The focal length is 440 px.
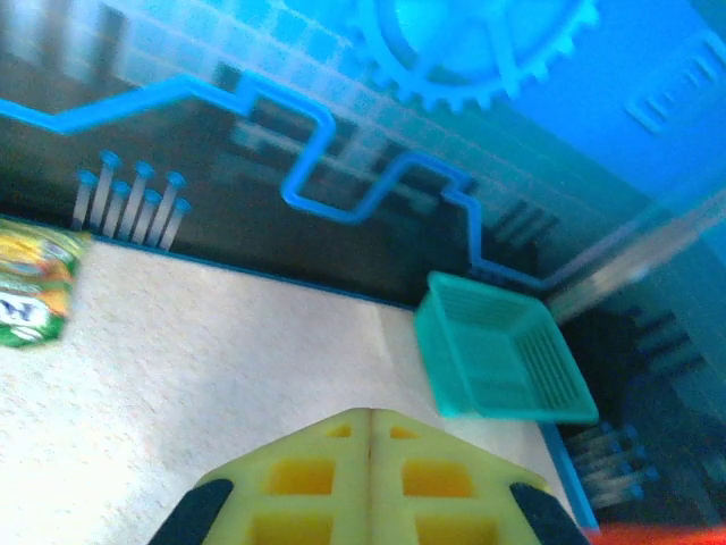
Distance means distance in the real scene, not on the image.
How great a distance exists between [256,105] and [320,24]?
0.367 ft

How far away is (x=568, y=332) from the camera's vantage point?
938 millimetres

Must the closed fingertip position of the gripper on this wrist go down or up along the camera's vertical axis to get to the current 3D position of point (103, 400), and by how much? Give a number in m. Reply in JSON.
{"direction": "down", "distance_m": 0.105}

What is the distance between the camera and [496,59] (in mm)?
498

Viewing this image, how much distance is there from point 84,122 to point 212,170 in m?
0.14

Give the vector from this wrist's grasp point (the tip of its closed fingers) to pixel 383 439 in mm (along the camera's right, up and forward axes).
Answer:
(2, 6, -18)

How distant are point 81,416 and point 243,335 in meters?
0.22

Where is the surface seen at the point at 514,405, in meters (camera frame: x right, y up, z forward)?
(0.295, -0.261, 0.856)

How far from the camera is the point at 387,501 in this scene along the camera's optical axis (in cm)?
5.8

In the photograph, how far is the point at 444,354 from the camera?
0.73 metres

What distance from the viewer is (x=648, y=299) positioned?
81.9 centimetres

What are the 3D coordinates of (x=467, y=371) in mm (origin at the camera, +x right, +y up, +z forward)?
(199, -189, 835)

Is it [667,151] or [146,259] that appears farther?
[667,151]

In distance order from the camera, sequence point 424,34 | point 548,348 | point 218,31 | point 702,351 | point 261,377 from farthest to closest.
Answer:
point 548,348, point 702,351, point 261,377, point 424,34, point 218,31

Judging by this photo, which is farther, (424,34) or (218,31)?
(424,34)

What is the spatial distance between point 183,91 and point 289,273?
0.34 metres

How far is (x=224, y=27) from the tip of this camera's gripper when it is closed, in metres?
0.45

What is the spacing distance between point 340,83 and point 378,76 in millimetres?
43

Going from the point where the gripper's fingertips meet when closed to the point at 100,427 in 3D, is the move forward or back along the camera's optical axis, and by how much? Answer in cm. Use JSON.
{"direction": "forward", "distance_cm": 36.4}

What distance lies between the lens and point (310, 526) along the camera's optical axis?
0.190 ft

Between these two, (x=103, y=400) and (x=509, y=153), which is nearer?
(x=103, y=400)

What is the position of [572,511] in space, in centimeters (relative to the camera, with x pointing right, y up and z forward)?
(37.6, -43.0, 78.4)

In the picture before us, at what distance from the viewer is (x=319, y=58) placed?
1.521 ft

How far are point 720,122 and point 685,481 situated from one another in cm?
56.4

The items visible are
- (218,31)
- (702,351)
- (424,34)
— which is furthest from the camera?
(702,351)

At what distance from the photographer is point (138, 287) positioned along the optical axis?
22.53 inches

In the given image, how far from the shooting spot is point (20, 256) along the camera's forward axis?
1.603 feet
